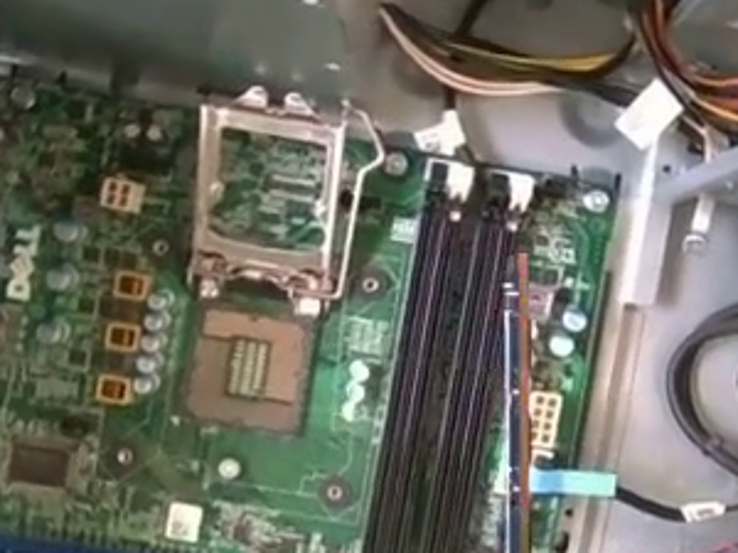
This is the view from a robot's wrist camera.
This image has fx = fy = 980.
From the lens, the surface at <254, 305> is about 0.347 meters away.
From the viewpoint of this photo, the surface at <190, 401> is 0.345 meters away.
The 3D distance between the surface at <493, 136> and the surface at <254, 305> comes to 0.105 meters.
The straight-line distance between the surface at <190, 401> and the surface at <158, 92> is 0.112 meters.
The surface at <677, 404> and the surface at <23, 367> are 0.235 meters apart.
